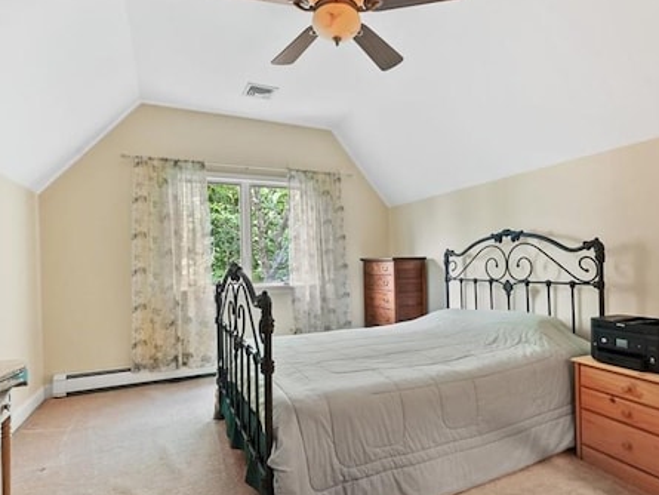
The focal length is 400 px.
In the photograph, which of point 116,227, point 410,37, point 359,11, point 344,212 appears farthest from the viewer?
point 344,212

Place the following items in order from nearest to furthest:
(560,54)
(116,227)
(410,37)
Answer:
(560,54), (410,37), (116,227)

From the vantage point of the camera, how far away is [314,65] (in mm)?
3383

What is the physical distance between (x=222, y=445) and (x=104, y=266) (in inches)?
92.1

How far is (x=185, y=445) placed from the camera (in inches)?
108

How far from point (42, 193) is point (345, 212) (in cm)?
312

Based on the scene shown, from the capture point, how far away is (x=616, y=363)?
7.03 feet

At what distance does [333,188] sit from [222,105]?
1526mm

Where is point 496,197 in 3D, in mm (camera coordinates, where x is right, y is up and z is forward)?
(1574, 460, 3630)

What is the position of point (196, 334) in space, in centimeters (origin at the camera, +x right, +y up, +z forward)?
(-137, -91, 422)

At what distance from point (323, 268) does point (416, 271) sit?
43.6 inches

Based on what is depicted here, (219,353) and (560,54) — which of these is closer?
(560,54)

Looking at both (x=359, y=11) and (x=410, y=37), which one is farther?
(x=410, y=37)

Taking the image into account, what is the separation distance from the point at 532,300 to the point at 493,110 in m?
1.60

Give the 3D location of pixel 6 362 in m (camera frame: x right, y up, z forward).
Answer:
(-1.49, -0.54, 1.94)

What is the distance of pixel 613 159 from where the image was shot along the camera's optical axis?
265cm

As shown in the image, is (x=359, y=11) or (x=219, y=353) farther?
(x=219, y=353)

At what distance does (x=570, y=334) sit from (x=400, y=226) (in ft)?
8.89

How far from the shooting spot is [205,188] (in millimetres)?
4342

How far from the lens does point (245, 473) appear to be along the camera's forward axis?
2.35 m

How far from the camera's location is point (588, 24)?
2.16m

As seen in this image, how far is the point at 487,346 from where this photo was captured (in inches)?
104

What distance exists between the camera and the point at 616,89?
2362 millimetres
